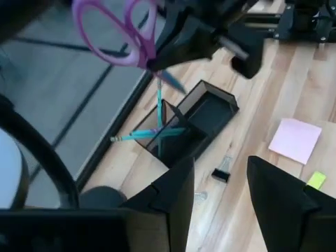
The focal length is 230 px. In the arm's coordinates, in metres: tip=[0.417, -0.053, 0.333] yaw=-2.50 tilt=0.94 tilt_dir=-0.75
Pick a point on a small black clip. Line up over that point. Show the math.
Small black clip: pixel (220, 174)
Where the gripper would land: (256, 242)
Gap right in the image ≈ -0.055 m
Gap up in the image ≈ 0.123 m
Image right, in the arm's axes = (cos(yaw), sin(yaw)) = (cos(-2.50), sin(-2.50)) = (-0.801, -0.598)
Image up, in the arm's axes = (-sin(yaw), cos(yaw)) = (0.598, -0.801)
Move = gap right × image right + gap up × image up = -0.055 × (-0.801, -0.598) + 0.123 × (0.598, -0.801) = (0.118, -0.066) m
New position = tip + move = (0.417, -0.053) + (0.118, -0.066) = (0.535, -0.119) m
Length of the move = √(0.118² + (-0.066)²) = 0.135 m
Lined up to begin with (within 0.02 m)? 0.135 ≥ 0.02, so no
